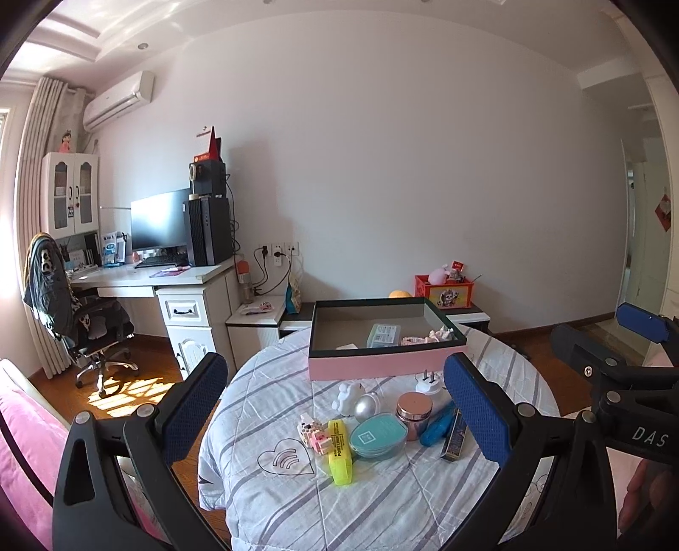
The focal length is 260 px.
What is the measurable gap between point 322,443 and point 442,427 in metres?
0.155

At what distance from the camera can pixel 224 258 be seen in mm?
1418

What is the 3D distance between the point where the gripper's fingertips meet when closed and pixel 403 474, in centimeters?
22.4

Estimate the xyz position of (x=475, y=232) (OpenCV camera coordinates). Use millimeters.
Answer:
(956, -311, 1566)

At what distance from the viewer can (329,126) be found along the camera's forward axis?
1.428 metres

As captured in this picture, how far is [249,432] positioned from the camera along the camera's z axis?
0.298 metres

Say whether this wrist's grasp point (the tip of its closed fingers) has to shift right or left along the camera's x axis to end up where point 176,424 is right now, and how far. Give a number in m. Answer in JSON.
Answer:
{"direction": "left", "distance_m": 0.050}

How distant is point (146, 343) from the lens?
180.1cm

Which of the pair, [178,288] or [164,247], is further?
[164,247]

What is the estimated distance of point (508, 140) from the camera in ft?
4.571

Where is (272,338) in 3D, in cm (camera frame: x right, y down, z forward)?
(-32.1, 31.6, 132.8)

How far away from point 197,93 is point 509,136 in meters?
2.299

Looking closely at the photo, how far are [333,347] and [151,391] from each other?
58.58 inches

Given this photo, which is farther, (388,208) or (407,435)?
(388,208)

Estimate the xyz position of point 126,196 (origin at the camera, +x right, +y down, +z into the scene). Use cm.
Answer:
(-166.0, -65.7, 152.8)

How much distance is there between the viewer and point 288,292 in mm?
1459

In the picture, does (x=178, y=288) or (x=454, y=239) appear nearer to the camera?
(x=178, y=288)

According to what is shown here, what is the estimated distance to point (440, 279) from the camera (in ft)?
4.820

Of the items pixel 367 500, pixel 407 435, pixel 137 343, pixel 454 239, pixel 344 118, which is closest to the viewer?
pixel 367 500

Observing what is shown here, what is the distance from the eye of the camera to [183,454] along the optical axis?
6.3cm

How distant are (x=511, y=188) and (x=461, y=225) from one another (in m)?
0.536

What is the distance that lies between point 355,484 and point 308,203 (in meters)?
1.502

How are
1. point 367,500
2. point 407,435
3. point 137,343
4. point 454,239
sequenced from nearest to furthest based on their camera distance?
point 367,500 < point 407,435 < point 454,239 < point 137,343

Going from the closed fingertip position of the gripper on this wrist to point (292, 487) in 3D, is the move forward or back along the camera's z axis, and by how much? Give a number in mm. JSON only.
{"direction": "forward", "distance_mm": 85}

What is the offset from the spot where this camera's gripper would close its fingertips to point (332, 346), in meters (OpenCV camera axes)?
(-0.001, 0.102, 0.389)

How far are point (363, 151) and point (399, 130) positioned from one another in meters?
0.284

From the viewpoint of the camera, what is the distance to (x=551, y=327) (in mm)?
1725
